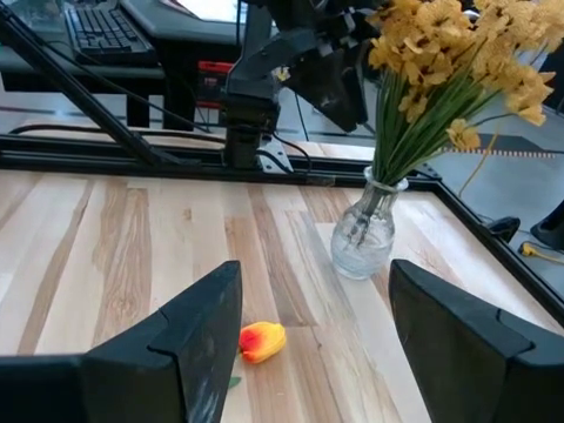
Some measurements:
the orange tulip left or right of hand	left
the orange tulip along-axis offset from the fingertips	0.192 m
Up/down (gripper camera) from the gripper's centerline to the orange tulip	down
